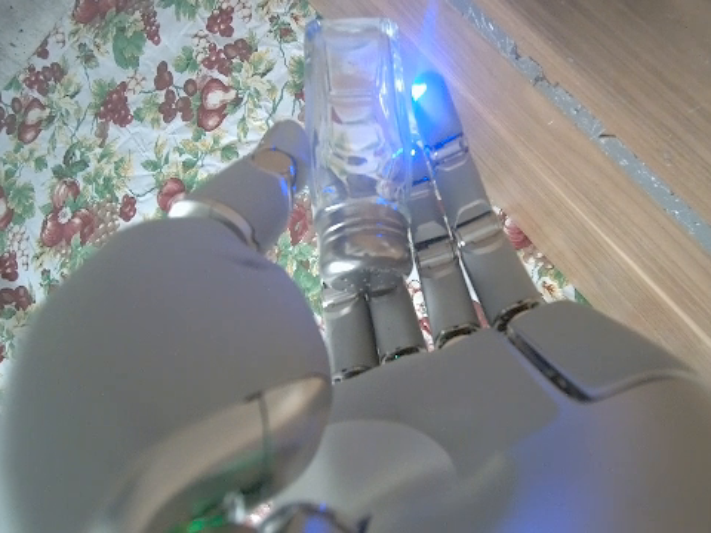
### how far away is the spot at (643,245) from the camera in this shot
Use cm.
around 24.8 cm

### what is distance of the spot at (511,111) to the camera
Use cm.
around 28.6 cm

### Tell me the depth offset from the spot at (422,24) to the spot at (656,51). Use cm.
around -17.1 cm

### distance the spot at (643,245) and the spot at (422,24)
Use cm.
around 27.0 cm

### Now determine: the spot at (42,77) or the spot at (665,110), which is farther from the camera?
the spot at (42,77)

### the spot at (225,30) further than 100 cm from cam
no

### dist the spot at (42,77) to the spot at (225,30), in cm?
around 41.9 cm

